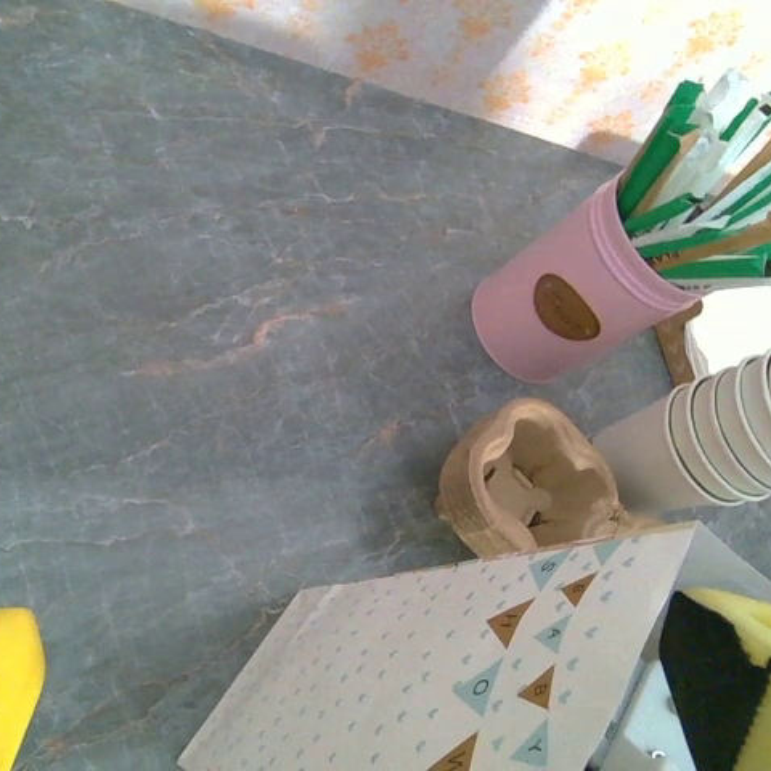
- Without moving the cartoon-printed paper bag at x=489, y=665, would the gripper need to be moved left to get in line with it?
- No
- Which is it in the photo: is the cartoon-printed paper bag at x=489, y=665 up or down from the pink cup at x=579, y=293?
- Down
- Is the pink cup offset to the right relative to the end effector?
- Yes
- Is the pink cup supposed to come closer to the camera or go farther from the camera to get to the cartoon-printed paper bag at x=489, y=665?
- Closer
